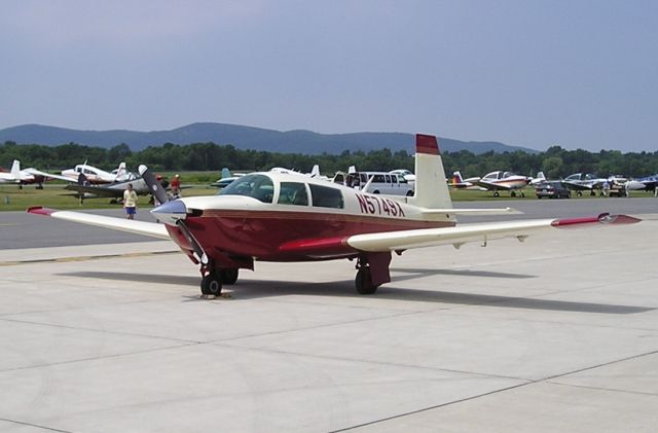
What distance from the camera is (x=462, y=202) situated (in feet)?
197

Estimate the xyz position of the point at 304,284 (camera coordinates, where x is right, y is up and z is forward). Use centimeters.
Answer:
(-41, -116, 1658)

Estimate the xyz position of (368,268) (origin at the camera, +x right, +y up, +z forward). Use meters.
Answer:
(0.61, -0.81, 15.03)

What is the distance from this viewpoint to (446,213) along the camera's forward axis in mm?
17984

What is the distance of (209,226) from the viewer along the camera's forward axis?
14.4 meters

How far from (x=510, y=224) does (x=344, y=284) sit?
357cm

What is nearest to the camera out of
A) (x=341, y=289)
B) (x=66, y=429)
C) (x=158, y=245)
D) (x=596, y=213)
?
(x=66, y=429)

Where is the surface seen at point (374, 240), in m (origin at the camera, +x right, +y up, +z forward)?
(0.68, -0.35, 14.55)

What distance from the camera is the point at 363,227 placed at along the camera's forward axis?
16.2 m

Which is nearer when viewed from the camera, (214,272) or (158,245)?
(214,272)

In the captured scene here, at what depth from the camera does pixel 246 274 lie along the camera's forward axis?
18.1m

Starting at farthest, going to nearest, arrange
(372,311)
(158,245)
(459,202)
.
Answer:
(459,202) > (158,245) > (372,311)

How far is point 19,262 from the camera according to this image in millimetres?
20094

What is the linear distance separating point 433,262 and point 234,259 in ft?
23.0

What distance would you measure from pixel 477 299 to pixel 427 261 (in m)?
6.76

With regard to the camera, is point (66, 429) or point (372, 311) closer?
point (66, 429)

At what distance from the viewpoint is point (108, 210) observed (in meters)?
45.3

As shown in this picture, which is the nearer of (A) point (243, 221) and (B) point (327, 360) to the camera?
(B) point (327, 360)

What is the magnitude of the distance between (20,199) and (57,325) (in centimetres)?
5381

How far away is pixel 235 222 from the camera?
1452cm

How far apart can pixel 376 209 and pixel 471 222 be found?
19833 millimetres

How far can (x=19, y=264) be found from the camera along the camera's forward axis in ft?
64.5

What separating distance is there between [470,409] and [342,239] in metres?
7.50
